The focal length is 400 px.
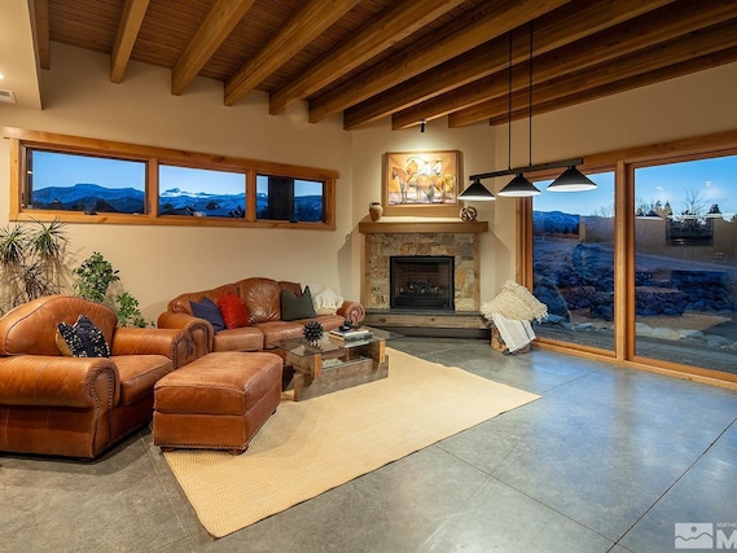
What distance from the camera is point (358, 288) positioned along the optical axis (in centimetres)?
621

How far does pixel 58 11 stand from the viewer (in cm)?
354

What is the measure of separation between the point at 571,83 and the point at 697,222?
200 cm

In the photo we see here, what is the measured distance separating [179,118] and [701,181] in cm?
582

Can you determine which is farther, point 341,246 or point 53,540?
point 341,246

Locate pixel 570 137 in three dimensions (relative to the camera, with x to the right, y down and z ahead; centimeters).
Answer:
(257, -177, 512)

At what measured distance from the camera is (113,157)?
14.5ft

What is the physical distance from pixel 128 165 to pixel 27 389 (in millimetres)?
3032

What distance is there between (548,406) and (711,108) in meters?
3.40

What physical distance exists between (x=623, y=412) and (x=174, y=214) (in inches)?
198

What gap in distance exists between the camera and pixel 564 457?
8.32ft

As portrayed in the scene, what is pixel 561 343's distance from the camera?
5.32 meters

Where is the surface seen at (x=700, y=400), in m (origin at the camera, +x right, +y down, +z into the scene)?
(2.91, 1.09, 3.53)

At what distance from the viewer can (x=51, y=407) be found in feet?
7.96

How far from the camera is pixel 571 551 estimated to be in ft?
5.74

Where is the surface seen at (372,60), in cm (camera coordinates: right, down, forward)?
(4, -240, 445)

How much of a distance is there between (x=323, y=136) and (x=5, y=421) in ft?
15.8

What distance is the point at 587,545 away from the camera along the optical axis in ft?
5.84

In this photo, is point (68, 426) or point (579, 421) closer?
point (68, 426)

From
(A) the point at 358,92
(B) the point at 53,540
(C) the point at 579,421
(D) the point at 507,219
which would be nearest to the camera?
(B) the point at 53,540

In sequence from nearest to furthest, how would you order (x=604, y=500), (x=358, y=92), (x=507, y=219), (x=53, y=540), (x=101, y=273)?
(x=53, y=540)
(x=604, y=500)
(x=101, y=273)
(x=358, y=92)
(x=507, y=219)

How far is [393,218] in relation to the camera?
19.9ft

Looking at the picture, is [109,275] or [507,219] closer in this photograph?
[109,275]
